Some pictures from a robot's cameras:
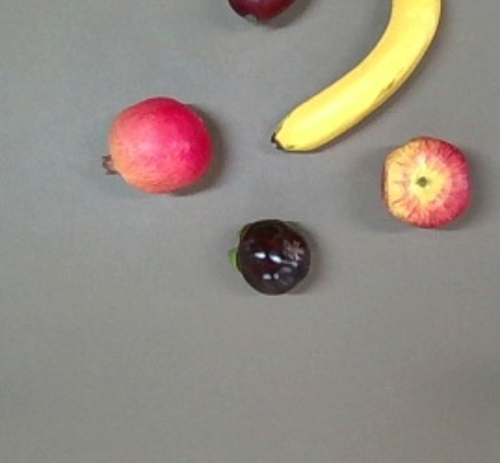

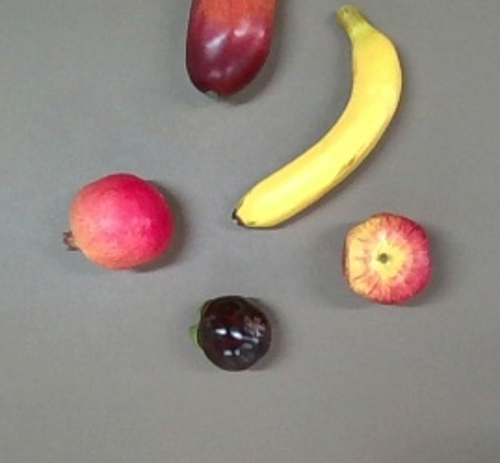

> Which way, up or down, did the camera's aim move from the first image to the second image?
Up
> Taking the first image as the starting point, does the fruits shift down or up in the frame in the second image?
Down
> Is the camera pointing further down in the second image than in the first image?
No
